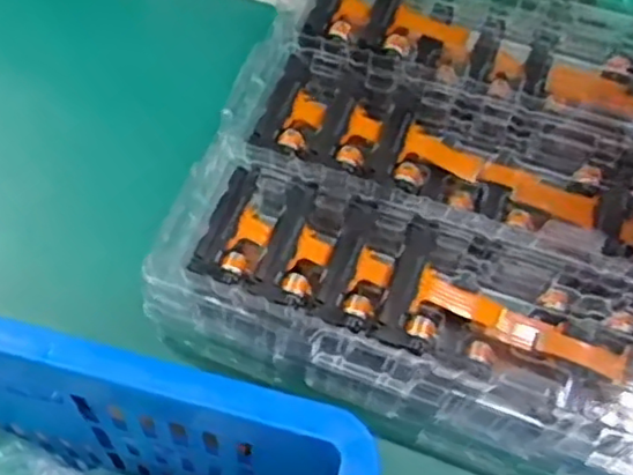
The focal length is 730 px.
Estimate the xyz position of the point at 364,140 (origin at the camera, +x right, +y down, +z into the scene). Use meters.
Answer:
(0.025, -0.053, 0.422)

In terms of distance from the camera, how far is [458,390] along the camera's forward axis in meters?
0.36

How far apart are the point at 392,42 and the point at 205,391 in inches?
9.18

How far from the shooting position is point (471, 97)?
0.44 m

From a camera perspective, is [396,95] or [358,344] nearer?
[358,344]

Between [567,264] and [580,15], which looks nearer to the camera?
[567,264]

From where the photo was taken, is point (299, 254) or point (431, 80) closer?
point (299, 254)

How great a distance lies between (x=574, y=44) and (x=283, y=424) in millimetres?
298

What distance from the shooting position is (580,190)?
43.9 cm

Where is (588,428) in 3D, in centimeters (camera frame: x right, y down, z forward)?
(13.0, 9.4, 36.3)

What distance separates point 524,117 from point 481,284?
105mm

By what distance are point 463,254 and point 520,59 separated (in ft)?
0.52

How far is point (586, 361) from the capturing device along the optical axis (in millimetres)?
385

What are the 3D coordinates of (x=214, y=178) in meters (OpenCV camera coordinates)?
(-0.059, -0.032, 0.411)

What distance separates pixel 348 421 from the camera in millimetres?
361

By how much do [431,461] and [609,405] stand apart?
0.10 meters

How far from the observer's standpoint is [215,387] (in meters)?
0.38

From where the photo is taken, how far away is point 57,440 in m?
0.54

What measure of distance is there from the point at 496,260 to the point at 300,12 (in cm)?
19.4

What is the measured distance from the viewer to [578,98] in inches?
18.65

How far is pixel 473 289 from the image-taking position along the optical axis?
40.0 centimetres
